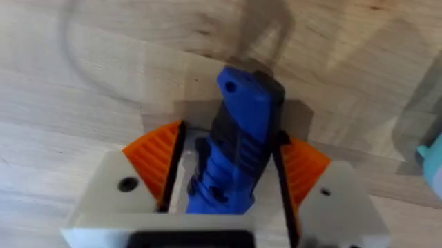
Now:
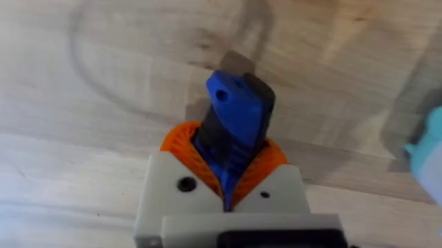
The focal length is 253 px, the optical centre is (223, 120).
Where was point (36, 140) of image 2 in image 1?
[22, 128]
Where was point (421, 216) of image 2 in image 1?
[428, 221]
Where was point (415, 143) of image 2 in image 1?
[429, 146]
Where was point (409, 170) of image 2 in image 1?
[420, 174]
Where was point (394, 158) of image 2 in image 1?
[404, 160]
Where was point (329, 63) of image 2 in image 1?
[340, 54]
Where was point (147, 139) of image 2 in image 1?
[140, 131]
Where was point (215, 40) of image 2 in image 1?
[216, 26]
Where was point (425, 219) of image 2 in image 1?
[431, 224]
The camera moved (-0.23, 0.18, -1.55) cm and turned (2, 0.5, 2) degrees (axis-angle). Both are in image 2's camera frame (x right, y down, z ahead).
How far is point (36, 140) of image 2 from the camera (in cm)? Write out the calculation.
In image 1: (22, 128)
Lens distortion: small
Corrected for the turn = (22, 128) rotated by (-2, -0.5, -2) degrees = (18, 144)
Disparity in x = 18 - 36 = -18 px
Pixels from centre = 18 - 223 = -205 px
Depth = (focal length × move right - pixels from centre × move ahead) / disparity = (253 × (-0.23) - (-205) × (-1.55)) / (-18) = (-58.19 - 317.75) / (-18) = -375.94 / (-18) = 20.9 cm
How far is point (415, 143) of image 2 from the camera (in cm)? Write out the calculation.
In image 1: (429, 146)
Lens distortion: small
Corrected for the turn = (429, 146) rotated by (-2, -0.5, -2) degrees = (427, 148)
Disparity in x = 427 - 415 = 12 px
Pixels from centre = 427 - 223 = 204 px
Depth = (focal length × move right - pixels from centre × move ahead) / disparity = (253 × (-0.23) - 204 × (-1.55)) / 12 = (-58.19 - (-316.2)) / 12 = 258.01 / 12 = 21.5 cm
